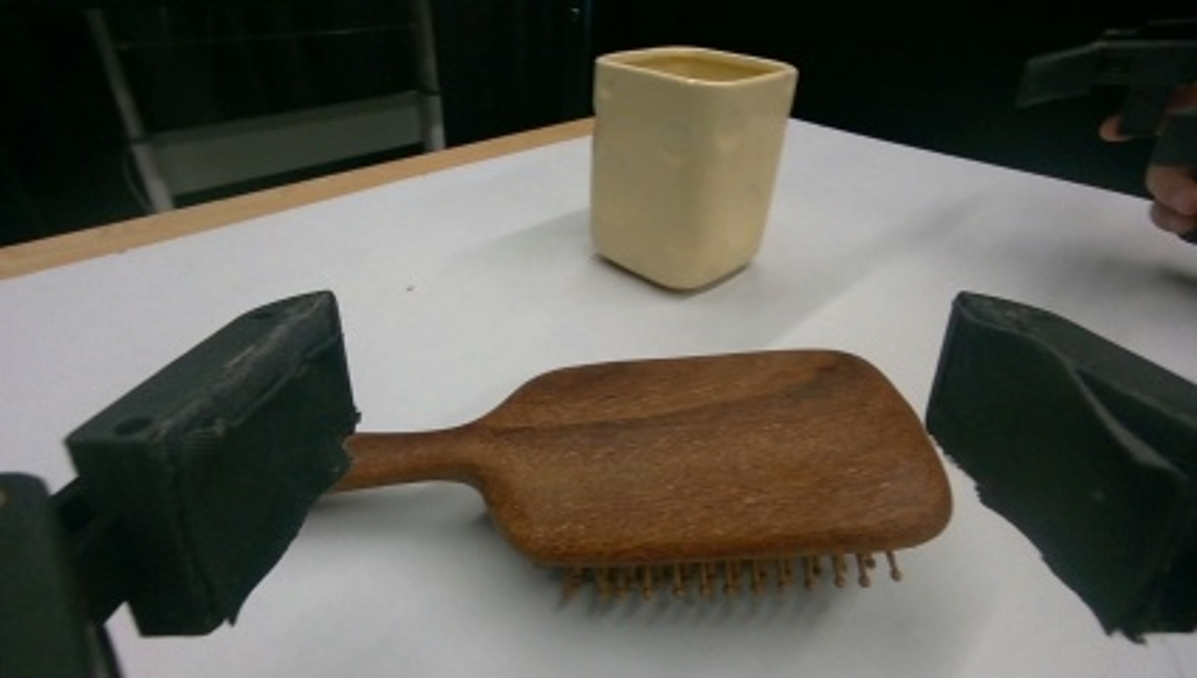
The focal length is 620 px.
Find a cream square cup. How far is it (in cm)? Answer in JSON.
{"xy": [693, 103], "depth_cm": 27.5}
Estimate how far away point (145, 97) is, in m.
1.328
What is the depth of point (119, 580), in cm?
6.0
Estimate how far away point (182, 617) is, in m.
0.064
